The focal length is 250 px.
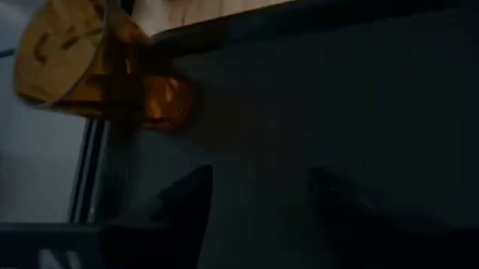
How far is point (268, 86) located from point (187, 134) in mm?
86

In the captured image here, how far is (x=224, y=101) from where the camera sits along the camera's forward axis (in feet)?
0.726

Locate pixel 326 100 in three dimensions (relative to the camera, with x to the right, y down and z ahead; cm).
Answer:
(6.6, -2.6, 18.5)

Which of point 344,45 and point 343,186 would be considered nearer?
point 343,186

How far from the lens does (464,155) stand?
144 millimetres

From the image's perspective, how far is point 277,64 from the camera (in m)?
0.208

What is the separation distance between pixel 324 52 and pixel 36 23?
200 mm

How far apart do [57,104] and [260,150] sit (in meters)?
0.140

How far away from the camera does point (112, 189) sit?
0.247 meters

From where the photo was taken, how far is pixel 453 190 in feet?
0.467

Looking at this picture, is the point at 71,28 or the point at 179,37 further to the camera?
the point at 179,37

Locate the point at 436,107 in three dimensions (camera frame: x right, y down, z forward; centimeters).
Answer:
(12.7, -1.8, 15.5)

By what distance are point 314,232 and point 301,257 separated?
0.019 meters

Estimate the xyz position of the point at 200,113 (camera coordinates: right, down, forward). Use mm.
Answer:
(-36, -20, 229)

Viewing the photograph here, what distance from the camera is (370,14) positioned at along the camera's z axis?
7.31 inches

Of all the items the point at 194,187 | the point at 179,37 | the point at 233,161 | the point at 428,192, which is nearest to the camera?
the point at 194,187

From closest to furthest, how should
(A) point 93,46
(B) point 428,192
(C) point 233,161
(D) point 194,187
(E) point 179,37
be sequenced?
(D) point 194,187, (B) point 428,192, (A) point 93,46, (C) point 233,161, (E) point 179,37

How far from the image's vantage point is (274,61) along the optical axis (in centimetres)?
21.0

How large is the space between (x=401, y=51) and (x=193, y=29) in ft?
0.576

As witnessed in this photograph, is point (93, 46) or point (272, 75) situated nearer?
point (93, 46)

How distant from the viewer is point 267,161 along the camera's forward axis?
0.193 metres

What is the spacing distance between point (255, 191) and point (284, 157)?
3.5cm

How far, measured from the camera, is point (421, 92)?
0.161 meters
